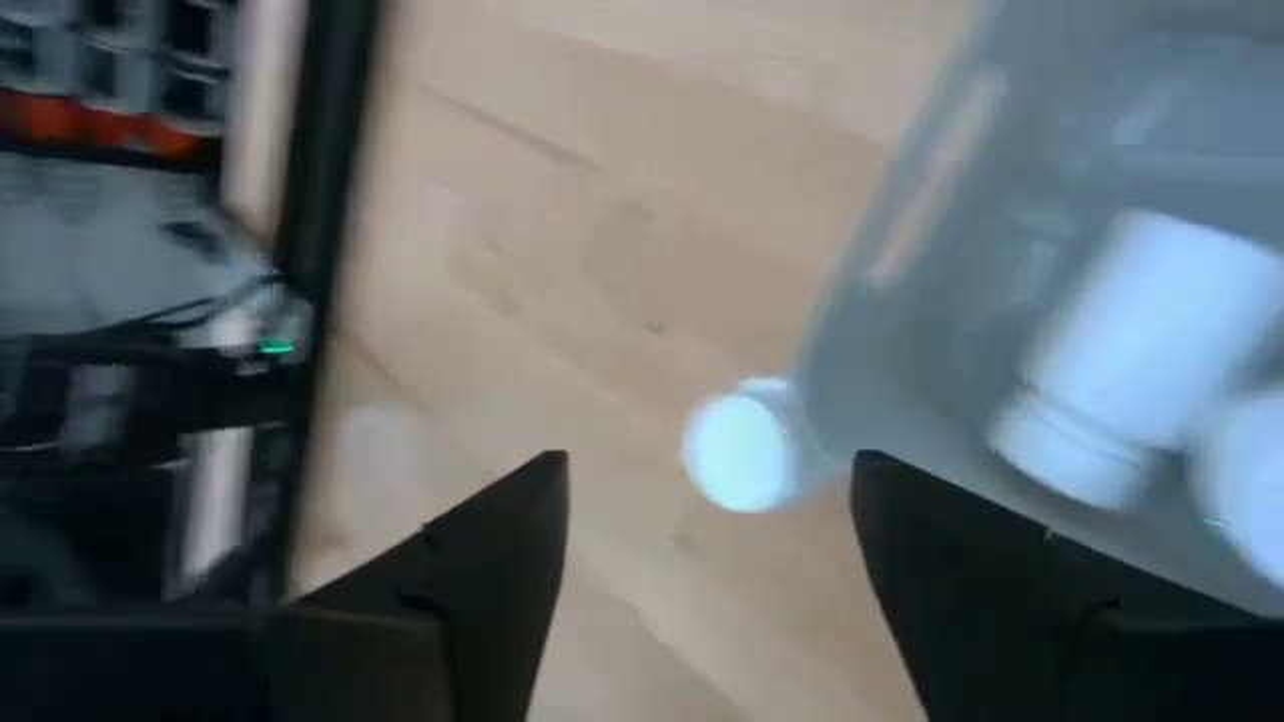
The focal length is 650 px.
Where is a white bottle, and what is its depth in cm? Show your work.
Pixel: (1156, 333)
Endpoints: (1052, 487), (1224, 233)
Span in the image = √((1224 − 1052)² + (487 − 233)²) = 307 px
Real span ≈ 7.8 cm
Distance from the camera = focal length × real span ÷ span in the image = 650 × 7.8 ÷ 307 = 16.5 cm
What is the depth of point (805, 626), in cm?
25.9
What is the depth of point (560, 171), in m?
0.314
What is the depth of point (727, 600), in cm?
28.0
